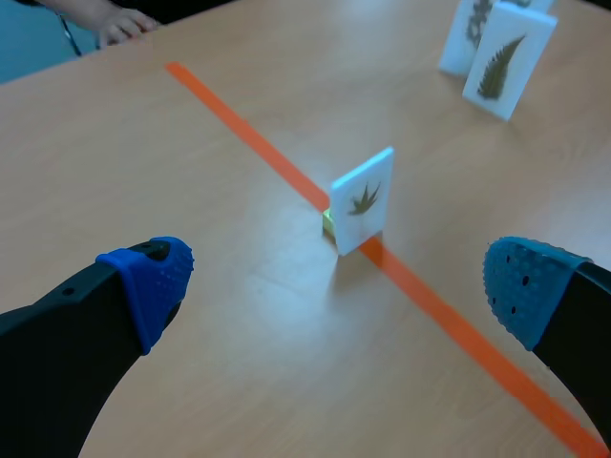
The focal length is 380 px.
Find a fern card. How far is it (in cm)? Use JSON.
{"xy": [518, 32], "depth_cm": 36.9}
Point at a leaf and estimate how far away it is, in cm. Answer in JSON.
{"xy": [495, 75], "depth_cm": 40.7}
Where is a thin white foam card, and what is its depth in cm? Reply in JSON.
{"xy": [470, 21], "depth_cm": 42.8}
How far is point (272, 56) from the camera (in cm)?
49.0
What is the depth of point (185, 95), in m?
0.45
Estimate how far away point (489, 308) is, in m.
0.30
